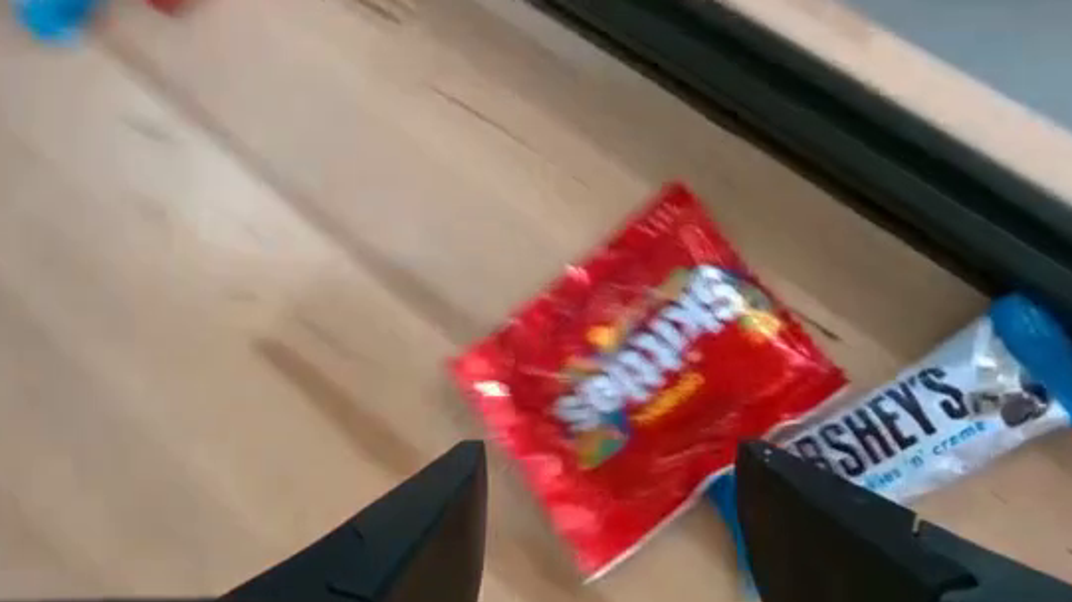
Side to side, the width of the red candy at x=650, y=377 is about 0.081 metres.
